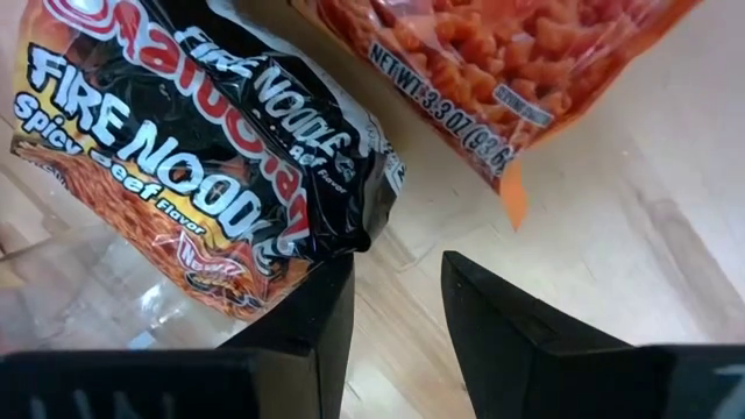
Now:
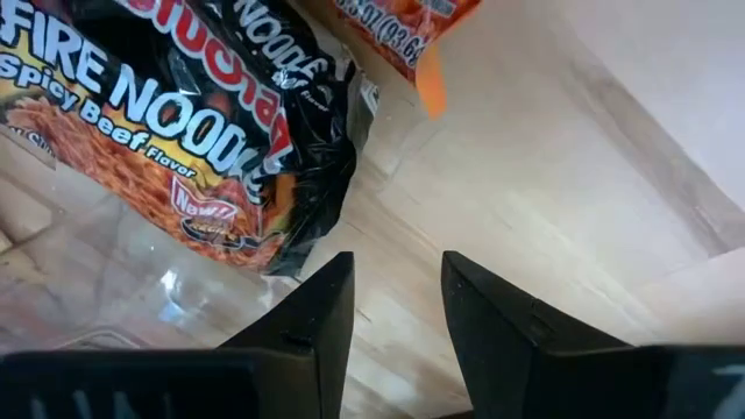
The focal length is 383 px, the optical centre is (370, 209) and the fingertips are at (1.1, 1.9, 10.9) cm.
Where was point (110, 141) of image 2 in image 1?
[121, 187]
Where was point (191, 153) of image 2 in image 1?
[202, 211]
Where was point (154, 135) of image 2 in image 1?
[166, 188]
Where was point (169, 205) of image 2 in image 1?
[174, 257]
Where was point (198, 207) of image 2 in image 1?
[203, 264]
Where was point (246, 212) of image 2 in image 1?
[252, 275]
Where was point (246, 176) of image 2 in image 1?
[256, 244]
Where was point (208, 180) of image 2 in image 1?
[217, 242]
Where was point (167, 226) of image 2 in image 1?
[170, 274]
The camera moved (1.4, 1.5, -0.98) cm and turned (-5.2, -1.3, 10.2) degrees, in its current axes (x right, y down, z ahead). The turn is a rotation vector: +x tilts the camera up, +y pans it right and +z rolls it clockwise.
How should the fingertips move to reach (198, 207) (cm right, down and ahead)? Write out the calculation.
Match in image 1: (203, 264)
Lens distortion: small
With the camera's turn undone = (203, 264) rotated by (5.2, 1.3, -10.2) degrees = (224, 256)
Parallax in y = 256 − 207 = 49 px
Pixels from centre = 256 − 209 = 47 px
Depth = (focal length × move down − pixels from centre × move ahead) / parallax = (383 × 1.5 − 47 × (-0.98)) / 49 = (574.5 − (-46.06)) / 49 = 620.56 / 49 = 12.7 cm
Right of the camera = (x − centre x) × depth / focal length = (198 − 370) × 12.7 / 383 = -5.7 cm
Down from the camera = (y − centre y) × depth / focal length = (207 − 209) × 12.7 / 383 = -0.1 cm
From the fingertips = (right, down, depth) − fingertips = (-5.7, -0.1, 12.7) − (1.1, 1.9, 10.9) = (-6.8, -2.0, 1.8) cm
Between the fingers? no
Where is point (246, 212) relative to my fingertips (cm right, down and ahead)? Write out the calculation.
Match in image 1: (252, 275)
Lens distortion: small
With the camera's turn undone = (252, 275) rotated by (5.2, 1.3, -10.2) degrees = (273, 258)
Parallax in y = 258 − 212 = 46 px
Pixels from centre = 258 − 209 = 49 px
Depth = (focal length × move down − pixels from centre × move ahead) / parallax = (383 × 1.5 − 49 × (-0.98)) / 46 = (574.5 − (-48.02)) / 46 = 622.52 / 46 = 13.5 cm
Right of the camera = (x − centre x) × depth / focal length = (246 − 370) × 13.5 / 383 = -4.4 cm
Down from the camera = (y − centre y) × depth / focal length = (212 − 209) × 13.5 / 383 = 0.1 cm
From the fingertips = (right, down, depth) − fingertips = (-4.4, 0.1, 13.5) − (1.1, 1.9, 10.9) = (-5.5, -1.8, 2.6) cm
Between the fingers? no
